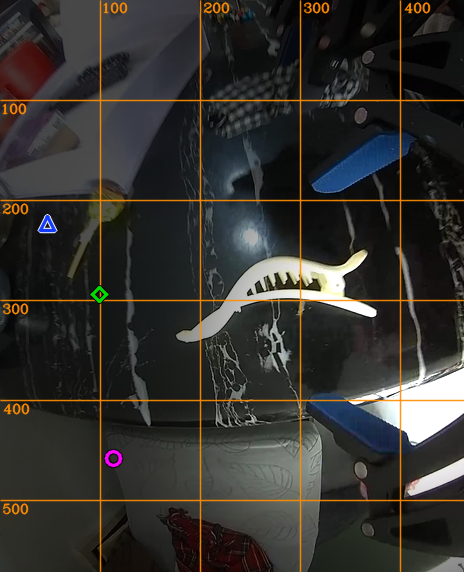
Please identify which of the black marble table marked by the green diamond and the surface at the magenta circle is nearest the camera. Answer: the black marble table marked by the green diamond
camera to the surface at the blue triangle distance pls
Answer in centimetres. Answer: 18.4 cm
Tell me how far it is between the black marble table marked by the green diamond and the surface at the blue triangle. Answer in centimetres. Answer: 11.1 cm
